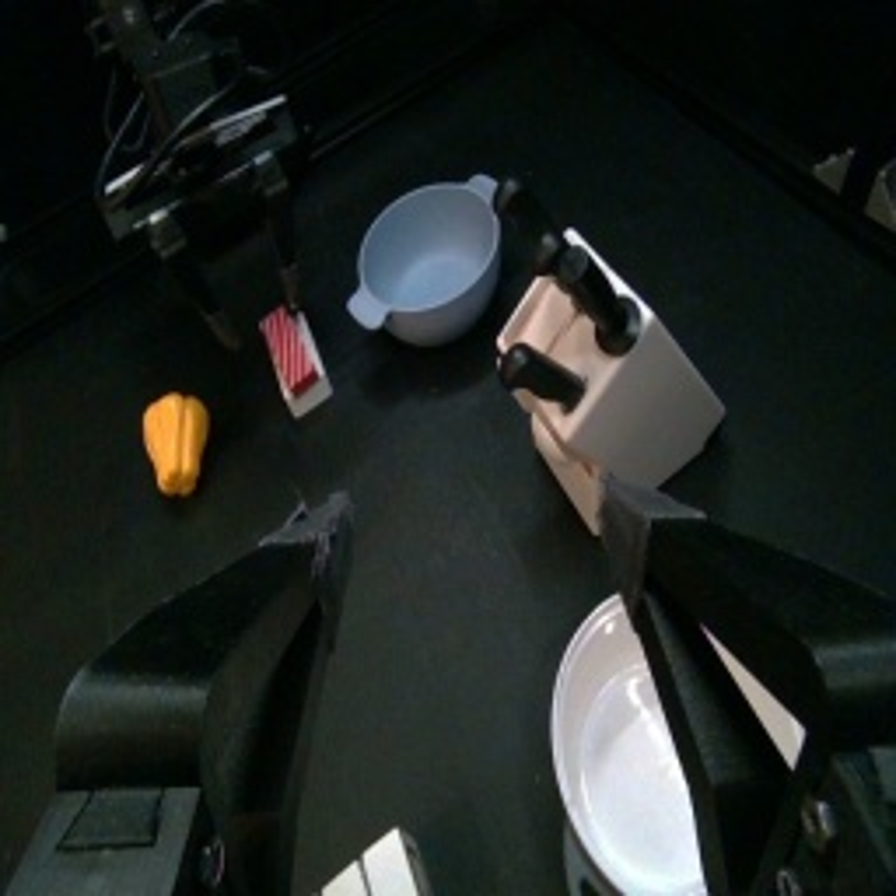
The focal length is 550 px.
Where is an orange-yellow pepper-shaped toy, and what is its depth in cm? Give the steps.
Pixel: (176, 428)
Endpoints: (145, 444), (204, 444)
Apparent size = 204 - 145 = 59 px
Real size: about 4.6 cm
Depth = focal length * real size / apparent size = 550 * 4.6 / 59 = 42.9 cm
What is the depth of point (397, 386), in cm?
45.6
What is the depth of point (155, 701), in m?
0.071
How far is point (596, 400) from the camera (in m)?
0.267
